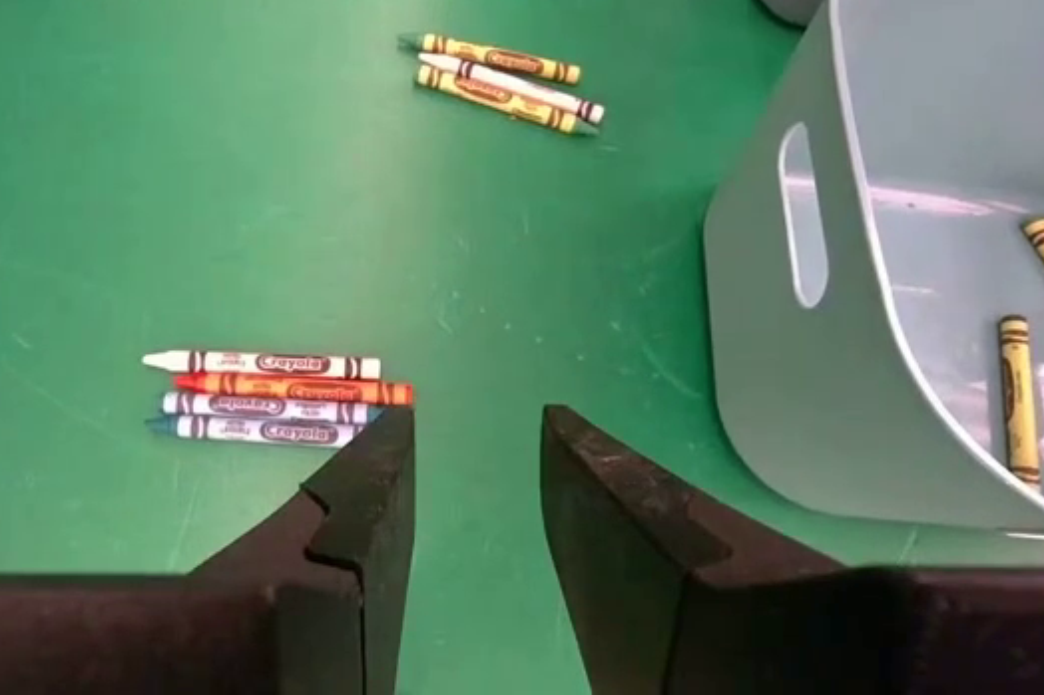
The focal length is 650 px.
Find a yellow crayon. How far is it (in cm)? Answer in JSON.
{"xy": [435, 78], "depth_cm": 31.2}
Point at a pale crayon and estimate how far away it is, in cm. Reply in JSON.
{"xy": [186, 363], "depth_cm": 25.2}
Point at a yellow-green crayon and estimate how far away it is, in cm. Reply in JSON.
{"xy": [1015, 329], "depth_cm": 27.9}
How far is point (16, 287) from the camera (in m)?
0.264
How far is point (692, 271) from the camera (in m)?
0.289
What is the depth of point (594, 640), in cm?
8.2
